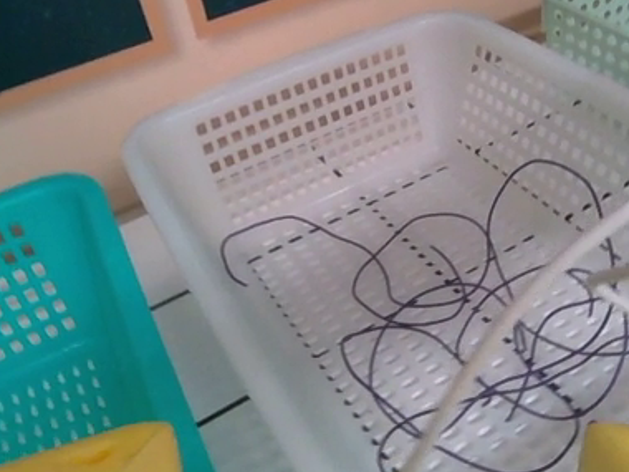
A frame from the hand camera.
Of pixel column 563, row 187 and pixel column 533, row 27, which one is farther from the camera?
Answer:
pixel column 533, row 27
Of pixel column 555, row 111 and pixel column 495, row 446, which one is farther from the camera?
Answer:
pixel column 555, row 111
Of pixel column 168, row 9 and pixel column 618, row 401, which one is farther from the camera?
Answer:
pixel column 168, row 9
Roughly how far is pixel column 563, row 187 from pixel column 495, row 446 in the actual scene in cm?
Answer:
about 18.4 cm
